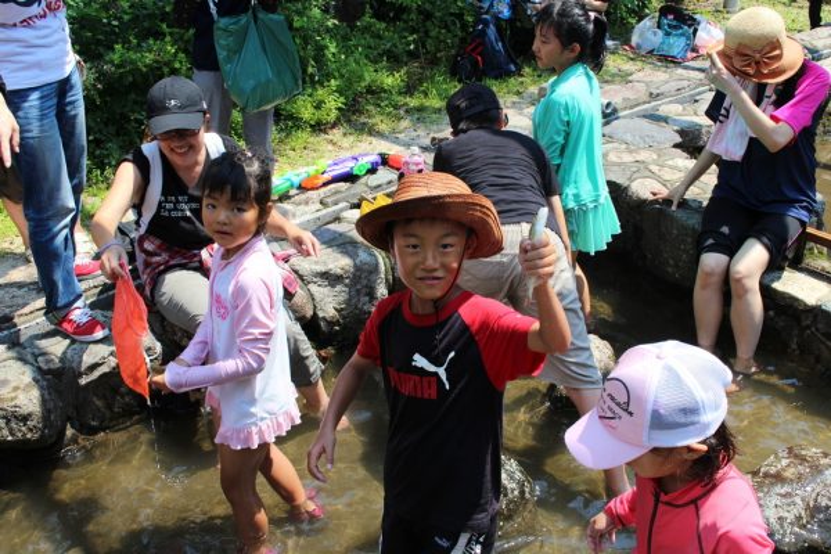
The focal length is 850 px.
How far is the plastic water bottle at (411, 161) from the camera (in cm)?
480.5
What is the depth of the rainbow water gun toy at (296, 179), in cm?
547.7
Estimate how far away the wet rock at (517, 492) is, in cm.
355.1
